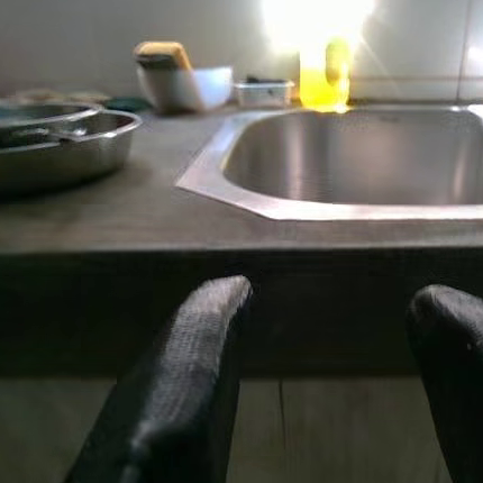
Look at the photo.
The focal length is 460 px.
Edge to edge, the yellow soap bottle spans 6.9 cm.
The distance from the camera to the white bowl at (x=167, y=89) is 60.6 cm.
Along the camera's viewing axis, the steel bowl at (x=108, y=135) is 31.3 cm out.
